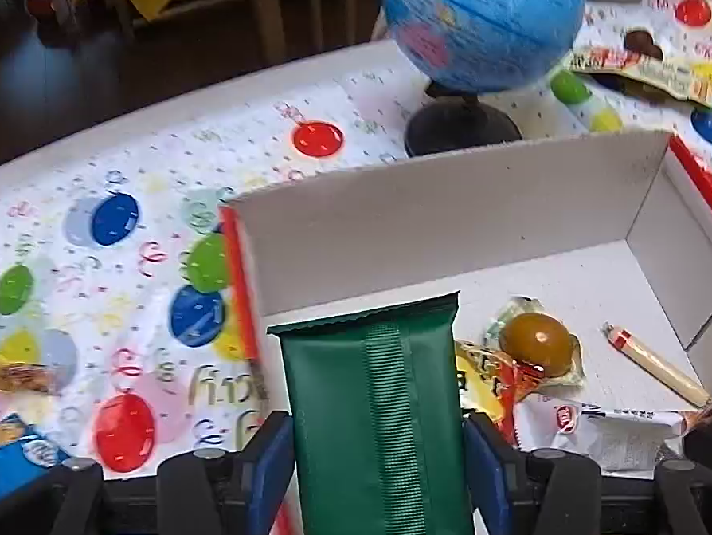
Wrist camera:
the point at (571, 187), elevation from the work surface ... 62mm
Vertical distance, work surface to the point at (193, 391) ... 0mm
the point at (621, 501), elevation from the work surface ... 225mm
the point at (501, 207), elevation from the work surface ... 55mm
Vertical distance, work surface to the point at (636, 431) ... 44mm
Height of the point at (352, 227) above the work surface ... 64mm
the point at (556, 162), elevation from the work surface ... 85mm
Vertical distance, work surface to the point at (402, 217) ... 64mm
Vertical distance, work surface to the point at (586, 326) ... 0mm
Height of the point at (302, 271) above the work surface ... 34mm
